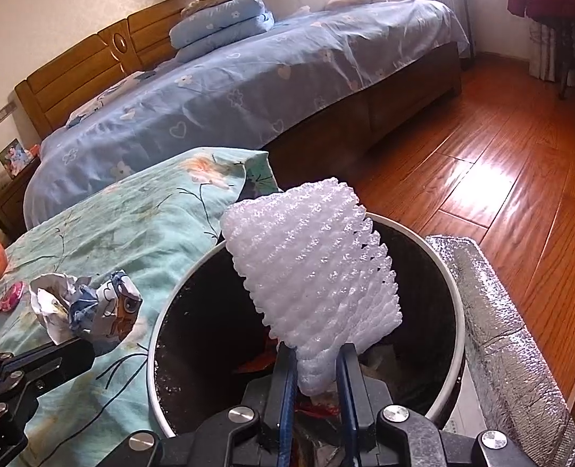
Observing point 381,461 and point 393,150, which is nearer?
point 381,461

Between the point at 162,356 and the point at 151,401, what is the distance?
0.04 m

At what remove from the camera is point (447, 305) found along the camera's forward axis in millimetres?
170

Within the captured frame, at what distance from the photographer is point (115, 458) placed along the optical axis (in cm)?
5.4

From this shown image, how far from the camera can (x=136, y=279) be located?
23.1cm

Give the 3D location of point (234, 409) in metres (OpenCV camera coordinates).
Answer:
(-0.015, 0.046, 0.077)

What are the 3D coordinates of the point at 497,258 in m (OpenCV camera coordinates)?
(0.513, 0.051, 0.685)

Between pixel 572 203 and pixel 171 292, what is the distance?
106.8 centimetres

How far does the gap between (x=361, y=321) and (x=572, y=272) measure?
2.643 ft

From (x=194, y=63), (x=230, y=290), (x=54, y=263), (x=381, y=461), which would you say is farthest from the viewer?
(x=194, y=63)

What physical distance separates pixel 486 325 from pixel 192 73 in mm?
777

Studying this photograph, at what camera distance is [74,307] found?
5.51 inches

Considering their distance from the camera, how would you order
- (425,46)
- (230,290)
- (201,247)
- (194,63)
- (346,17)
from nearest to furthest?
(230,290) → (201,247) → (346,17) → (425,46) → (194,63)

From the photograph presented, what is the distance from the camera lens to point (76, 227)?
376 millimetres

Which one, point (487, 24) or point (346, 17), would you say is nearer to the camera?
point (346, 17)

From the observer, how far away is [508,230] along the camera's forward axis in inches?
28.92

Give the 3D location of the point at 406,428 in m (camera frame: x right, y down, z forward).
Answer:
(0.028, 0.047, 0.065)

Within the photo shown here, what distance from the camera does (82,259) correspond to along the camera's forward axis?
30.4 centimetres

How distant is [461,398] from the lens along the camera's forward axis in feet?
1.04

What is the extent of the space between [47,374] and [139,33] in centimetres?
283.2

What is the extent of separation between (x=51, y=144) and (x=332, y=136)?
5.083ft

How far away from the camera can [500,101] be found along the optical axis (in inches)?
50.67

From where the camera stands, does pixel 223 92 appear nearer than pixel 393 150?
Yes
